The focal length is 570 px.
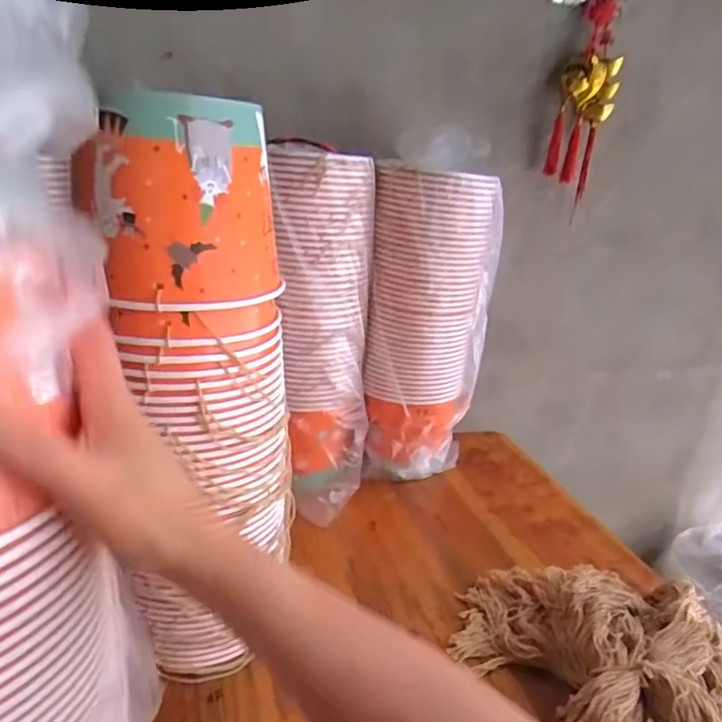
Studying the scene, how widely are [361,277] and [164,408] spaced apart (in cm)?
36.3

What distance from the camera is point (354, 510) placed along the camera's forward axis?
765 millimetres

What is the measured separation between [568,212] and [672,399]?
47.2 cm

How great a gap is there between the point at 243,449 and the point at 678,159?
0.87 m

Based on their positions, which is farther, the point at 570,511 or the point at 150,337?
the point at 570,511

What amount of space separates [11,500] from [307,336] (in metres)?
0.50

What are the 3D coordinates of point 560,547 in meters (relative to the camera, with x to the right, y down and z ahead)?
(0.257, 0.240, 0.692)

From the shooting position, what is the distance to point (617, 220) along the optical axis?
1.01 meters

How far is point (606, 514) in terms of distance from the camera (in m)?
1.26

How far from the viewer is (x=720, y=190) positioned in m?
1.21

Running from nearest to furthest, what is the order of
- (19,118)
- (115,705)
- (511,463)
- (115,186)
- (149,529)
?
(19,118) → (149,529) → (115,705) → (115,186) → (511,463)

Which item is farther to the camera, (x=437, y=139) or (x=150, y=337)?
(x=437, y=139)

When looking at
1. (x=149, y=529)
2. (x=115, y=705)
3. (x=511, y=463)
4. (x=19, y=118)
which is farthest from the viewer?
(x=511, y=463)

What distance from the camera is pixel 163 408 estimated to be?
43.3cm

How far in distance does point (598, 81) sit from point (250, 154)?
26.52 inches

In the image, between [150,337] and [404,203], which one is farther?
[404,203]

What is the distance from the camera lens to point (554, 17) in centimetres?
85.8

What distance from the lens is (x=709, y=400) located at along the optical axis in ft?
3.70

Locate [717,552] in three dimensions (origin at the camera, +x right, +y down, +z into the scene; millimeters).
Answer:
(774, 415, 1136)

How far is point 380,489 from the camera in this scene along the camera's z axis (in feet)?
2.66

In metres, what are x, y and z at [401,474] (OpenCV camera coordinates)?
(0.060, 0.169, 0.821)

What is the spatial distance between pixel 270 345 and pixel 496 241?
0.40m

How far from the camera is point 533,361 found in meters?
1.14
